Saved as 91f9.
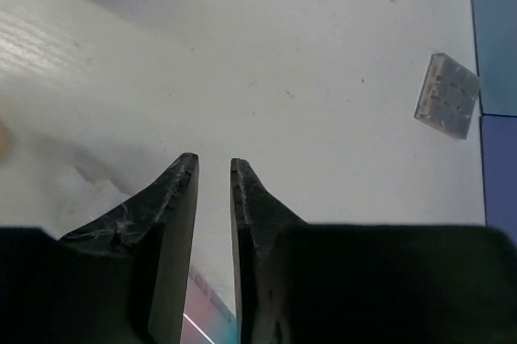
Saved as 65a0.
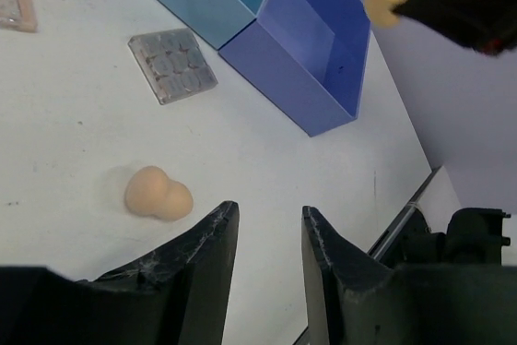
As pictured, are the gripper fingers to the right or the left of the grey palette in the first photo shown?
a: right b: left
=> b
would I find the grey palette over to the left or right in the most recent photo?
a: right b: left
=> b
